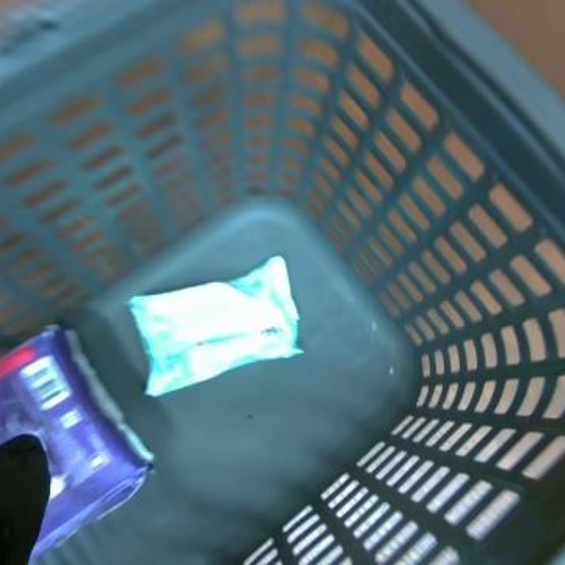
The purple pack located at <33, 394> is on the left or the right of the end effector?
left
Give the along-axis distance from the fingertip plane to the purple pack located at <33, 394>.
~20.5 cm
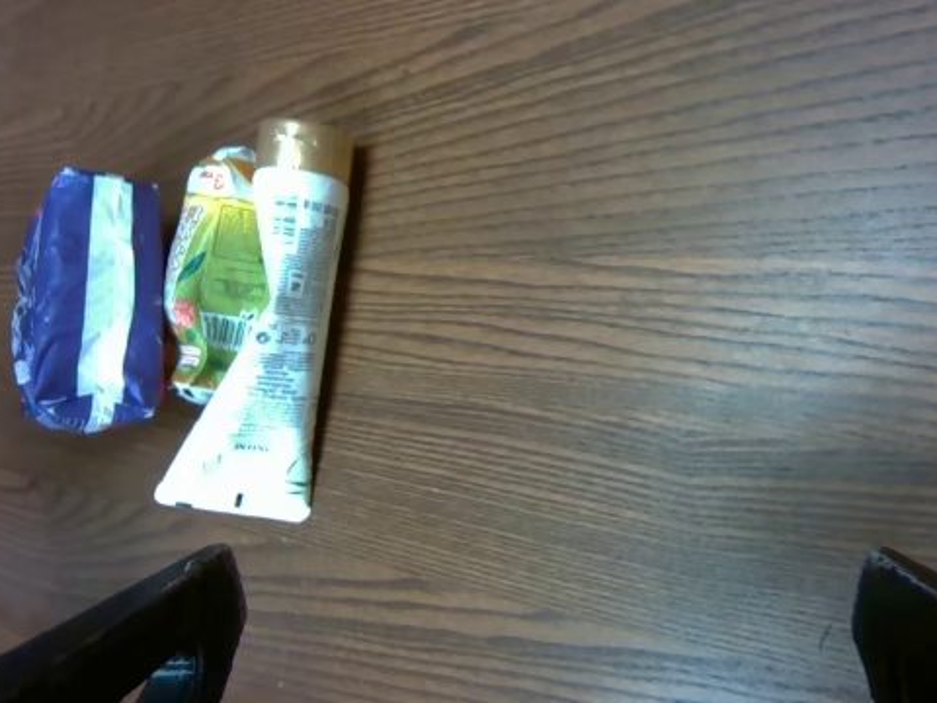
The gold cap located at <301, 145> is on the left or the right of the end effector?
left
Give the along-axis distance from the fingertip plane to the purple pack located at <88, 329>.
~22.1 cm
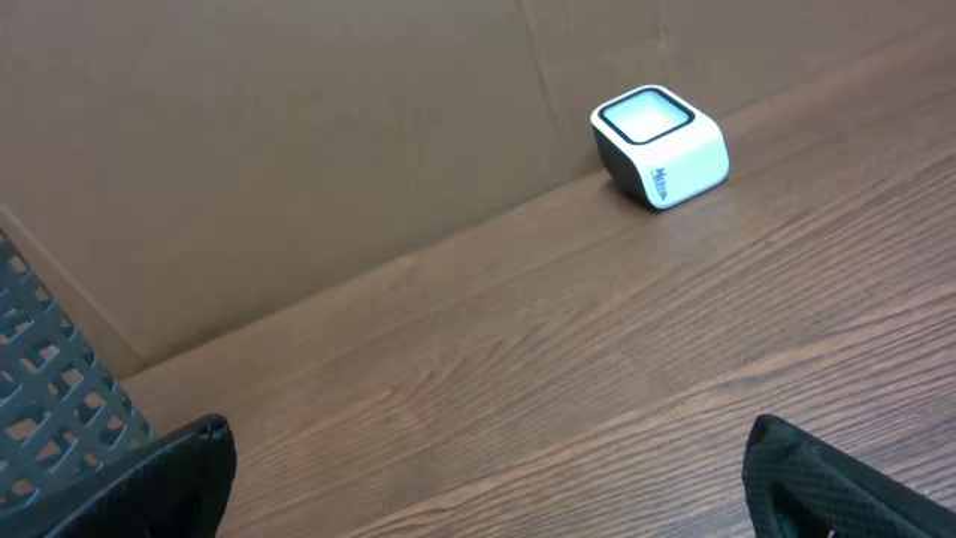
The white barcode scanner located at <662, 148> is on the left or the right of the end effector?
right
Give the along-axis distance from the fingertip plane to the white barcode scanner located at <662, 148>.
~39.3 cm
